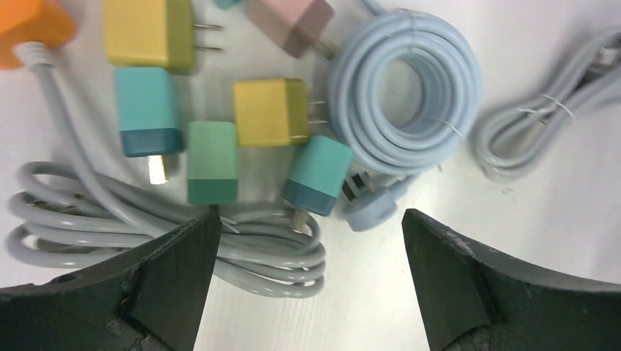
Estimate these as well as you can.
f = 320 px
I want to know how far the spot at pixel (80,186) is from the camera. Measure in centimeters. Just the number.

17.8

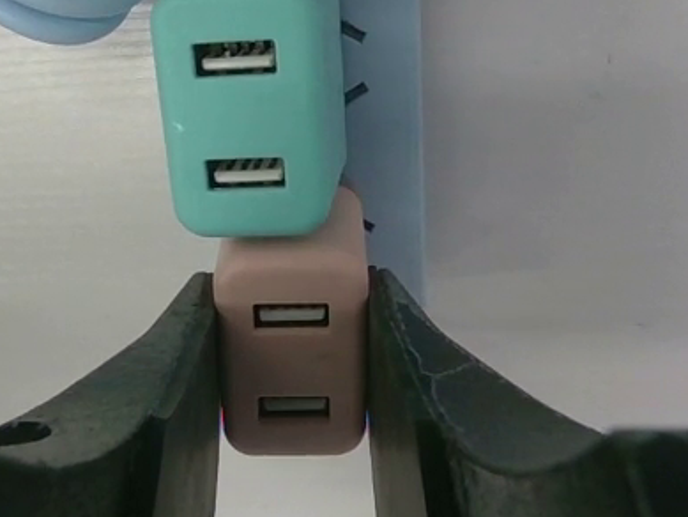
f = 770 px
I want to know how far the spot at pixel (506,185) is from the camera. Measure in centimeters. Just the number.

20.3

